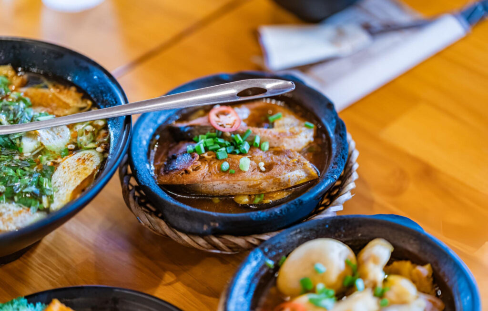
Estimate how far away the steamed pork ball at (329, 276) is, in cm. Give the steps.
Endpoints: (281, 264), (355, 264)
Real size ≈ 4.8 cm
Size in the image = 355 - 281 = 74 px
Focal length ≈ 940 px
Depth = focal length · real size / size in the image = 940 · 4.8 / 74 = 61.0 cm
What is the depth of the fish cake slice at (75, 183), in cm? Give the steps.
Endpoints: (102, 156), (49, 210)
Real size ≈ 5.3 cm
Size in the image = √((102 - 49)² + (210 - 156)²) = 76 px
Depth = focal length · real size / size in the image = 940 · 5.3 / 76 = 65.6 cm
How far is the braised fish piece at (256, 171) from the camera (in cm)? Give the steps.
Endpoints: (155, 179), (316, 168)
Real size ≈ 11.5 cm
Size in the image = √((316 - 155)² + (179 - 168)²) = 161 px
Depth = focal length · real size / size in the image = 940 · 11.5 / 161 = 67.1 cm
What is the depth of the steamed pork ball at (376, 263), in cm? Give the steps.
Endpoints: (382, 238), (366, 287)
Real size ≈ 3.3 cm
Size in the image = √((382 - 366)² + (287 - 238)²) = 52 px
Depth = focal length · real size / size in the image = 940 · 3.3 / 52 = 59.7 cm
